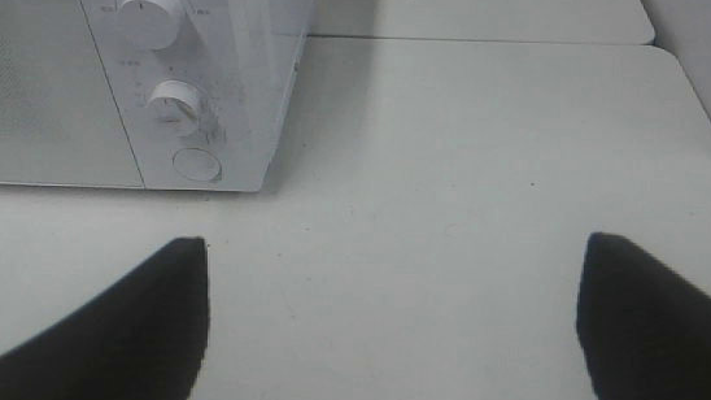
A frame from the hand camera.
Which side of the fingers is the dials seen at x=148, y=13 on, and how far over?
A: left by 14.1 cm
B: right by 14.1 cm
Answer: A
How much farther forward along the tool axis is the dials seen at x=148, y=13 than the fingertips?
A: 12.0 cm
B: 28.7 cm
C: 44.4 cm
D: 18.6 cm
Answer: B
